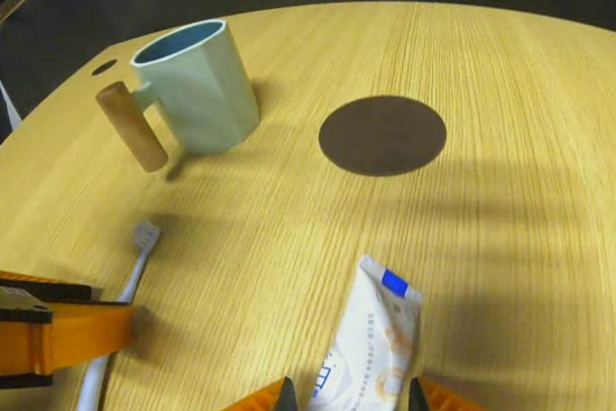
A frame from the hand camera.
A gripper closing on the dark brown round coaster at pixel (383,136) needs an opening of about 3.9 in.
The dark brown round coaster at pixel (383,136) is at a depth of 10.2 in.
Along the camera's viewing axis, the round wooden handle at pixel (132,128) is 8.2 in out.
